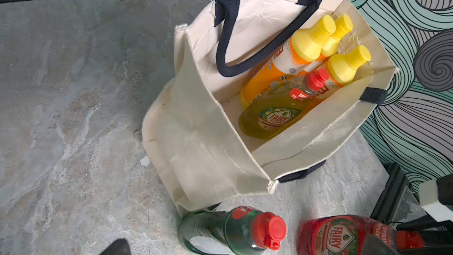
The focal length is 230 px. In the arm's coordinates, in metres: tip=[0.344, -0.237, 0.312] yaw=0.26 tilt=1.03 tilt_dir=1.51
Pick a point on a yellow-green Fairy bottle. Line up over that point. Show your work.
Yellow-green Fairy bottle: pixel (274, 117)
Spot straight below the gripper: (147, 244)
Error right in the image ≈ 0.181 m
Error up in the image ≈ 0.196 m
Image right, in the arm's axes = (cos(yaw), sin(yaw)) = (cos(0.26), sin(0.26)) = (0.966, 0.257)
Image up, in the arm's axes = (-sin(yaw), cos(yaw)) = (-0.257, 0.966)
Move = error right * image right + error up * image up = 0.181 * (0.966, 0.257) + 0.196 * (-0.257, 0.966) = (0.124, 0.236) m
Goal = tip + move = (0.344, -0.237) + (0.124, 0.236) = (0.468, -0.001) m
Length of the move = sqrt(0.124^2 + 0.236^2) = 0.267 m
Lined up before moving (within 0.02 m)? 0.267 >= 0.02, so no
